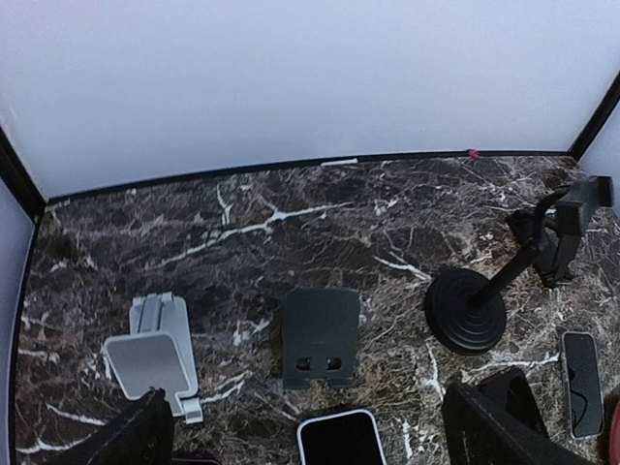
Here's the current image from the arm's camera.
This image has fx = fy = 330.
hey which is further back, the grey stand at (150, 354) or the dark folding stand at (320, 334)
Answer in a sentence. Measured from the camera, the farther of the grey stand at (150, 354) and the dark folding stand at (320, 334) is the dark folding stand.
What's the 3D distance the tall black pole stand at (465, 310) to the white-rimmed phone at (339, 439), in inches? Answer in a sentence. In the real scene, the tall black pole stand at (465, 310) and the white-rimmed phone at (339, 439) are separated by 7.9 inches, point to point.
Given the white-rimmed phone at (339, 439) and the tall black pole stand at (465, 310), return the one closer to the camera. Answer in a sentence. The nearer to the camera, of the white-rimmed phone at (339, 439) and the tall black pole stand at (465, 310), is the white-rimmed phone.
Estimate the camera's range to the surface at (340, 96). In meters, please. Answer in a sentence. The z-distance from the camera to the surface at (340, 96) is 0.438 meters.
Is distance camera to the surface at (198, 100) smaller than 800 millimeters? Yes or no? yes
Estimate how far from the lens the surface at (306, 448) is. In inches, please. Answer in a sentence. The surface at (306, 448) appears at a camera distance of 10.2 inches.
